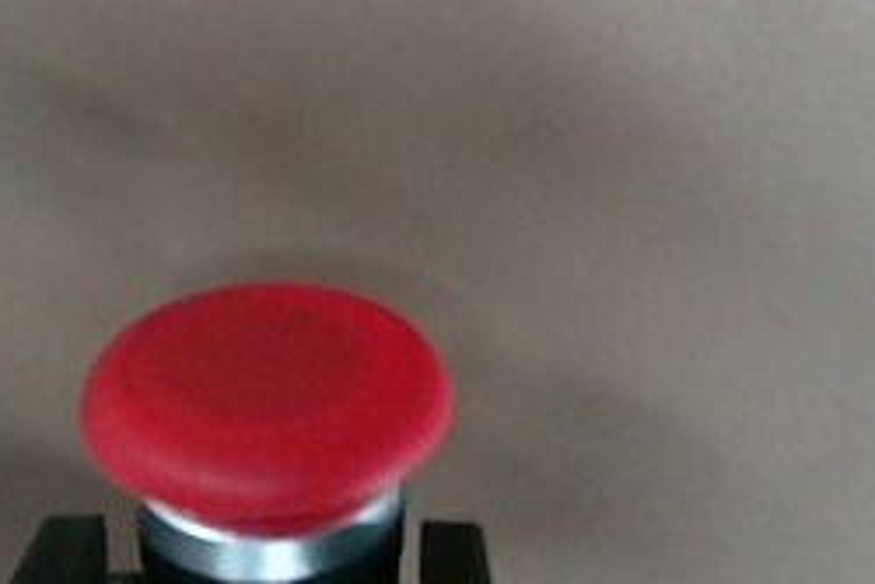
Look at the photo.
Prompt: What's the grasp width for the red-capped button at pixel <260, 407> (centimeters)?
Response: The width of the red-capped button at pixel <260, 407> is 3.9cm.

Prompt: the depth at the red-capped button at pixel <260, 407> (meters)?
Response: In camera coordinates, the red-capped button at pixel <260, 407> has a depth of 0.141m.

